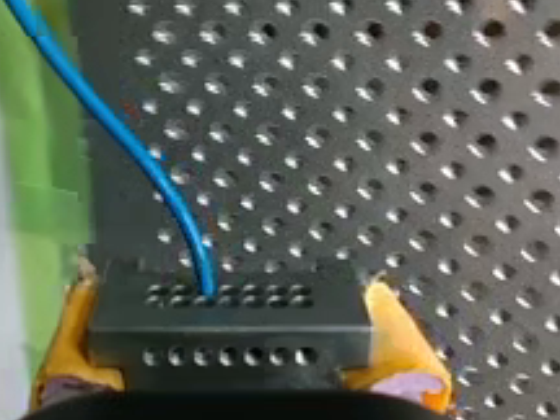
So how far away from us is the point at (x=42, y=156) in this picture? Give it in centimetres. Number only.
34.6
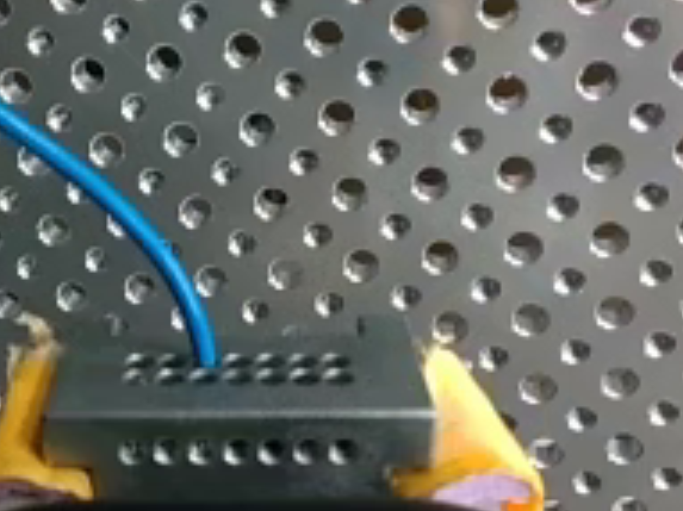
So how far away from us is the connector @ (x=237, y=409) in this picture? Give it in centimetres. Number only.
10.9
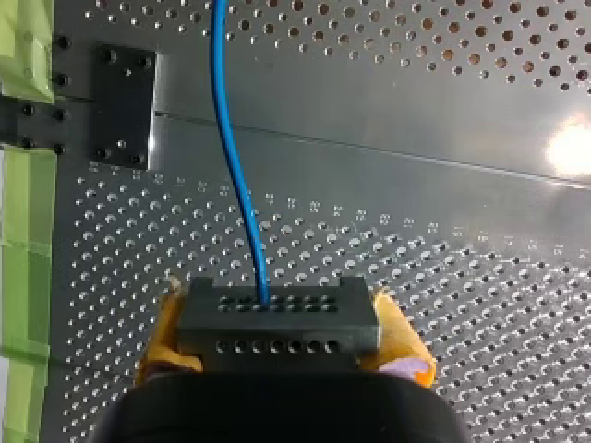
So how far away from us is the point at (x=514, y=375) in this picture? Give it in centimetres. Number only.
49.2
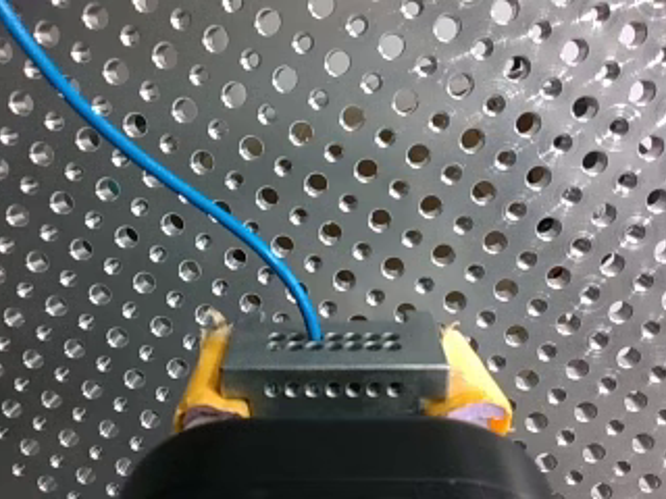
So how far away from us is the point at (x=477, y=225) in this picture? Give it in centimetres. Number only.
24.2
